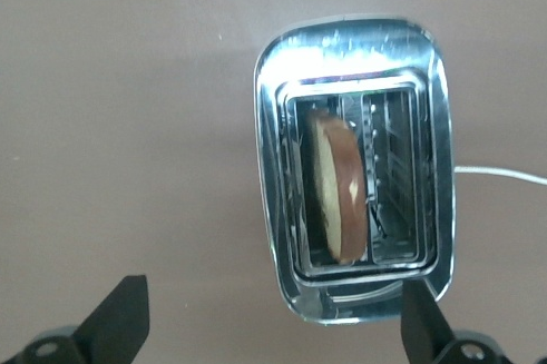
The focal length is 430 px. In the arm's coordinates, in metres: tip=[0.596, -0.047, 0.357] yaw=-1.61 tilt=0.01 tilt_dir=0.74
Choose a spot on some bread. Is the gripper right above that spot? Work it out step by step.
Bread: at (341, 188)
Where the gripper would land: (294, 182)
Error right in the picture: about 0.033 m
Error up in the picture: about 0.008 m
Picture right, in the arm's axes = (cos(yaw), sin(yaw)) = (cos(-1.61), sin(-1.61)) = (-0.039, -0.999)
Picture up, in the arm's axes = (-sin(yaw), cos(yaw)) = (0.999, -0.039)
Move = error right * picture right + error up * picture up = 0.033 * (-0.039, -0.999) + 0.008 * (0.999, -0.039) = (0.007, -0.033) m
Goal = tip + move = (0.596, -0.047) + (0.007, -0.033) = (0.603, -0.080) m
Distance to move = sqrt(0.007^2 + (-0.033)^2) = 0.034 m
Lined up (within 0.02 m)? 0.034 >= 0.02, so no
